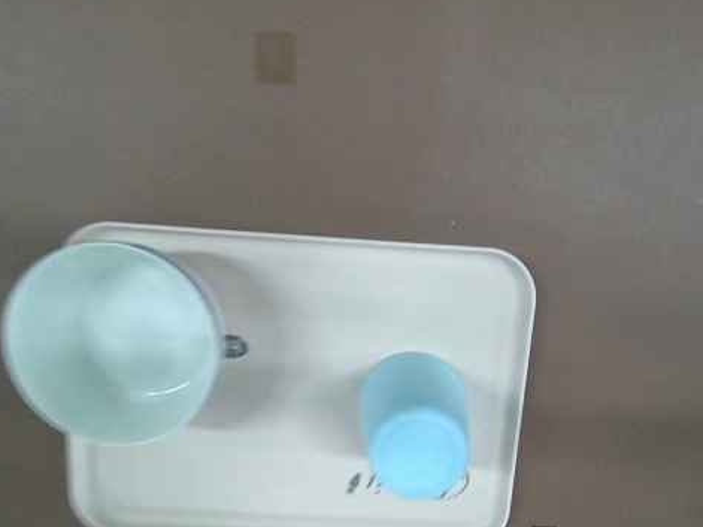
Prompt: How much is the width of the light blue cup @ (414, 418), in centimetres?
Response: 6.1 cm

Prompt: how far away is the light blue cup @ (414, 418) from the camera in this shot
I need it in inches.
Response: 12.5 in

